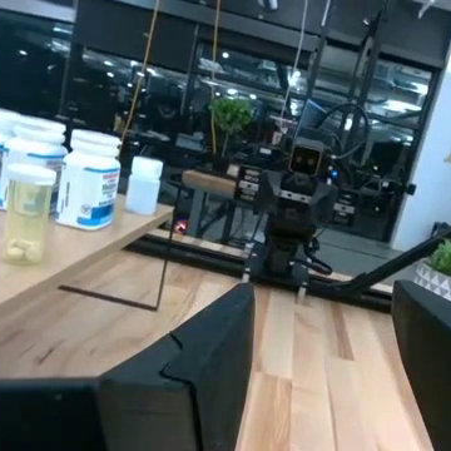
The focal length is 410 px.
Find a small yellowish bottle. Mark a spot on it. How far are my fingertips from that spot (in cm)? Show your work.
Where the fingertips would meet: at (323, 301), depth ~ 11.0 cm
Small yellowish bottle: at (33, 179), depth ~ 24.8 cm
Forward = object depth - fingertip depth = 24.8 - 11.0 = 13.8 cm
Right of the fingertips ~ -16.6 cm
Down from the fingertips ~ -5.0 cm
Distance = sqrt(forward**2 + right**2 + down**2) = sqrt(13.8**2 + (-16.6)**2 + (-5.0)**2) = 22.2 cm
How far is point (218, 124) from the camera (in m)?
3.21
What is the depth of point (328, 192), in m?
0.58
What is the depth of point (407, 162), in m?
4.13
